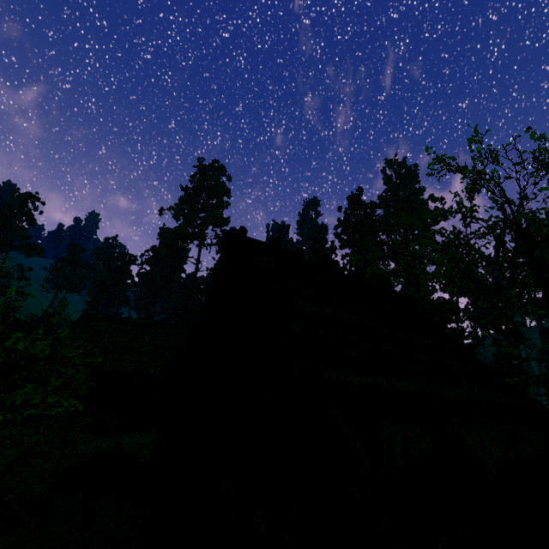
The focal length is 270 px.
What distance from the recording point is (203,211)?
6500 centimetres

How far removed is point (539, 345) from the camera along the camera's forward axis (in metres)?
73.4

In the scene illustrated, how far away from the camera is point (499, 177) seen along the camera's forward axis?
12312mm

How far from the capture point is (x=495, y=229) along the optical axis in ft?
29.8

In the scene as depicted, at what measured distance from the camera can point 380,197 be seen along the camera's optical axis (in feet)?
208

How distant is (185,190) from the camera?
67562 mm

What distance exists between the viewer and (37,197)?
60094 millimetres

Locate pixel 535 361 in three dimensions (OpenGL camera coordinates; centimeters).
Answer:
(949, -316, -997)

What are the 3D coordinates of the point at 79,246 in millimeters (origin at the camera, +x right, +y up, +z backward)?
(-46611, 6659, -65562)

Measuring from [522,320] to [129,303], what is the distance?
86.2 meters

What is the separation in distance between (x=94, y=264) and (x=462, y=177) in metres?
81.1

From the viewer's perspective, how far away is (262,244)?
26.4 feet

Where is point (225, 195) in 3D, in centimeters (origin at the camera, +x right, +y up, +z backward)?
(-1217, 1958, -6775)

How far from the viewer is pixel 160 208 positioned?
210 ft
